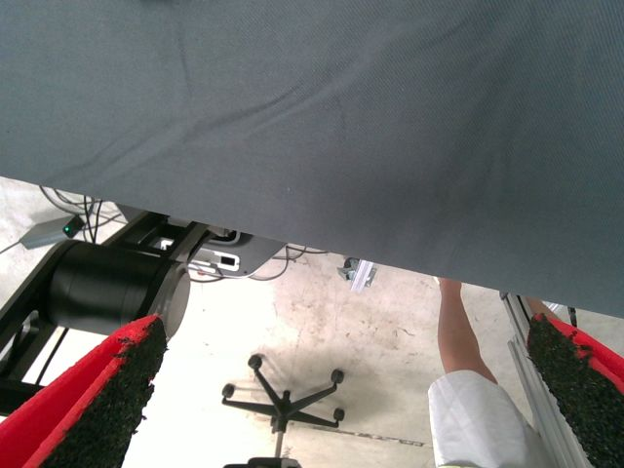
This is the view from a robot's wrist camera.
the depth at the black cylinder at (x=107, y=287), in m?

That's 0.478 m.

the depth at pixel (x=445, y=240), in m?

That's 0.226 m.

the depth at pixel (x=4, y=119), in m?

That's 0.201 m.

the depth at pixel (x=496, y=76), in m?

That's 0.168 m.

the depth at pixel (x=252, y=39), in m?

That's 0.168 m.

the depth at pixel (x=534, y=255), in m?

That's 0.227 m.

